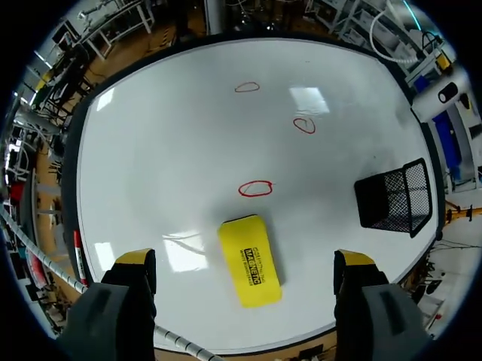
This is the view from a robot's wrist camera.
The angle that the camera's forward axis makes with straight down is 10°.
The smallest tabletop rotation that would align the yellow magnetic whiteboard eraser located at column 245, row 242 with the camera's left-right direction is 76°.
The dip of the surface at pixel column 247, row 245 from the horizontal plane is 2°.
